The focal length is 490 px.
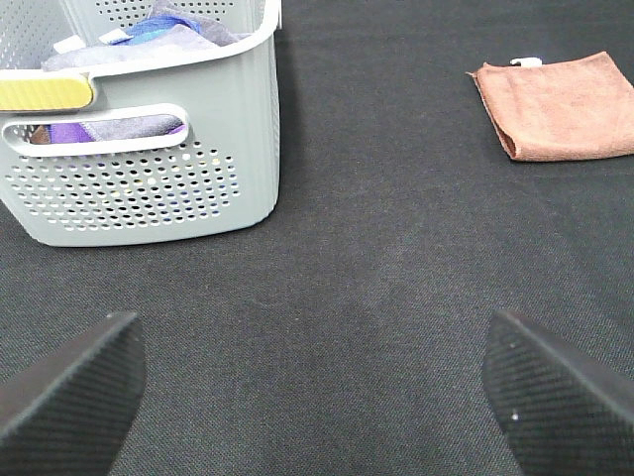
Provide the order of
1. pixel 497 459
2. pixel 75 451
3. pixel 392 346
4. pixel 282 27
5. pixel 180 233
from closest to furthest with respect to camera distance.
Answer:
1. pixel 75 451
2. pixel 497 459
3. pixel 392 346
4. pixel 180 233
5. pixel 282 27

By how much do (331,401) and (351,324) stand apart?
2.34 inches

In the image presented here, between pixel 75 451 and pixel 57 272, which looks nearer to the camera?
pixel 75 451

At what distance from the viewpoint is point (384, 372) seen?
0.353 meters

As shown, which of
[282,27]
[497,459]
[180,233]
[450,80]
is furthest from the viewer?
[282,27]

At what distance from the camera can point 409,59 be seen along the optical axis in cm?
60.7

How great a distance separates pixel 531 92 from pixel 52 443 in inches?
22.03

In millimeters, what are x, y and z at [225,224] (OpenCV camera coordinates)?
(-77, 7, 421)

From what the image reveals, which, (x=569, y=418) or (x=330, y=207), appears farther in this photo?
(x=330, y=207)

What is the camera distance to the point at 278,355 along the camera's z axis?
36.2 centimetres

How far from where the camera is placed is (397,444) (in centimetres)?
32.3

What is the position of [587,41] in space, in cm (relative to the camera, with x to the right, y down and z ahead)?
(34.1, -21.9, 61.7)

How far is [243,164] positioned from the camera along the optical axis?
14.61 inches

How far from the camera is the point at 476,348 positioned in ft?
1.194

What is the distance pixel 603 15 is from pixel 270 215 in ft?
1.777

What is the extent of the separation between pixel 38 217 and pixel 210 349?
0.173 meters

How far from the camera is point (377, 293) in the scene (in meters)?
0.394

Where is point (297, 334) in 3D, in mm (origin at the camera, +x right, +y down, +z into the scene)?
(-13, 90, 372)

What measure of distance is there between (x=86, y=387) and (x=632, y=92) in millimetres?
602

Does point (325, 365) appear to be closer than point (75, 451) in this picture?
No

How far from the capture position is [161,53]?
0.465 m

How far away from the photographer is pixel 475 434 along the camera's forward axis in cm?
32.6

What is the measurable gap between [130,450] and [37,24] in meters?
0.416
